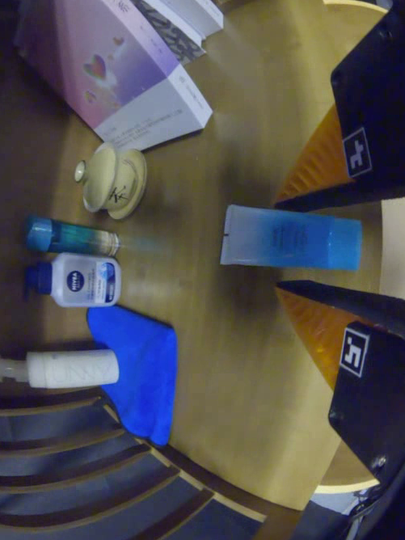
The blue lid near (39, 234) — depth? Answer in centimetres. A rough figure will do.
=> about 22cm
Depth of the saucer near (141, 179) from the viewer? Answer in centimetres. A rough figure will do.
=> about 27cm
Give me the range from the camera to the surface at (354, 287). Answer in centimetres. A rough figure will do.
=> about 15cm
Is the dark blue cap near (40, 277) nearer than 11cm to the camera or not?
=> no
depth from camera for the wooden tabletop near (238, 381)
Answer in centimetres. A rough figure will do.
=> about 20cm
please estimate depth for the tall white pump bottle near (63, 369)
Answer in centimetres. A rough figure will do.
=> about 24cm
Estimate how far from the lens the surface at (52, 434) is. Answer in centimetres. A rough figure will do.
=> about 20cm
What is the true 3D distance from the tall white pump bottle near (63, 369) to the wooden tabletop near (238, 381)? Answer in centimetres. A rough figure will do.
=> about 21cm
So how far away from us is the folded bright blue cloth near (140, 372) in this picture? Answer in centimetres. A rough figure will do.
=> about 24cm
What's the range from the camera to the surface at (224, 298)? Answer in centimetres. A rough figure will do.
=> about 22cm
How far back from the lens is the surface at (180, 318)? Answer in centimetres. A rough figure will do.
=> about 25cm
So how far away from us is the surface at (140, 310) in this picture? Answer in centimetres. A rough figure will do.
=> about 29cm
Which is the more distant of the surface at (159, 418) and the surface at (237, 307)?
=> the surface at (159, 418)
